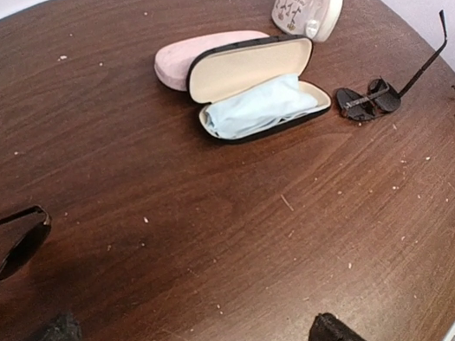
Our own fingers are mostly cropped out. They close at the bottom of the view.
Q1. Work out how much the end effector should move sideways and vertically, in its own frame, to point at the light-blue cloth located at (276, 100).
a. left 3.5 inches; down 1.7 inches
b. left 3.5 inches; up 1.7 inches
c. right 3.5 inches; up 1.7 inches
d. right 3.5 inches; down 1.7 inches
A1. c

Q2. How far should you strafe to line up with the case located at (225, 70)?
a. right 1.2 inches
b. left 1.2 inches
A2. a

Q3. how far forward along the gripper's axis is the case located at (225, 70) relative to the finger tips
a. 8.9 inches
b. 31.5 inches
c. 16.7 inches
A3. a

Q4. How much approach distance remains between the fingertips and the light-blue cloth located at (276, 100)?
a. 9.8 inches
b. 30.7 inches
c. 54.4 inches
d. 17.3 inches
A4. a

